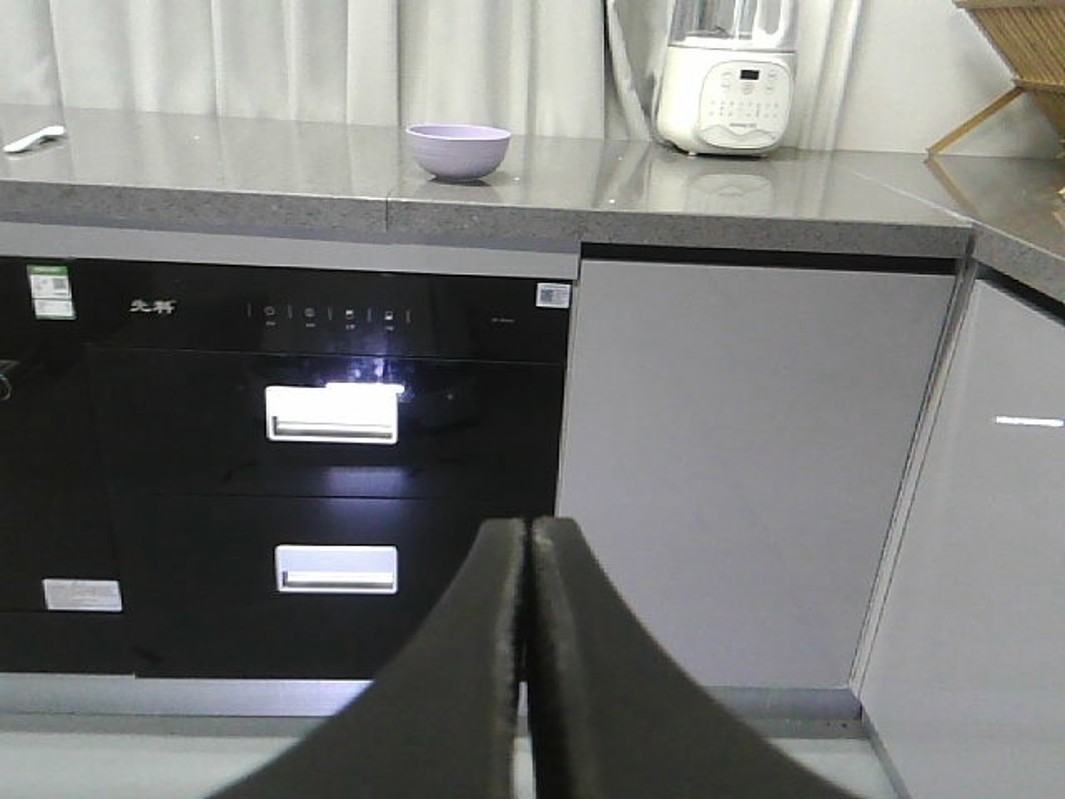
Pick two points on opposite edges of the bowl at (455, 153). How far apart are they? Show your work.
Real size ~ 11.2 cm
Endpoints: (413, 153), (505, 153)
Size in pixels = 505 - 413 = 92 px
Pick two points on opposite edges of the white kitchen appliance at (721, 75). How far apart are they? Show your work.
Real size ~ 21.0 cm
Endpoints: (662, 74), (792, 78)
Size in pixels = sqrt((792 - 662)**2 + (78 - 74)**2) = 130 px
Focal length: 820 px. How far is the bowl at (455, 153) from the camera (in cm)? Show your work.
Distance = focal length * real size / size in pixels = 820 * 11.2 / 92 = 99.8 cm
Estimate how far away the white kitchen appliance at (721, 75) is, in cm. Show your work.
Distance = focal length * real size / size in pixels = 820 * 21.0 / 130 = 132.5 cm
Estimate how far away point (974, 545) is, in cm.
96.0
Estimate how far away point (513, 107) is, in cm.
150.7
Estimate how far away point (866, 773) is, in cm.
122.6
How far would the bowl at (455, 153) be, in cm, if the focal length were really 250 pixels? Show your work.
Distance = focal length * real size / size in pixels = 250 * 11.2 / 92 = 30.4 cm
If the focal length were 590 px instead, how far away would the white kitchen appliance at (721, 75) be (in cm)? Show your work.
Distance = focal length * real size / size in pixels = 590 * 21.0 / 130 = 95.3 cm
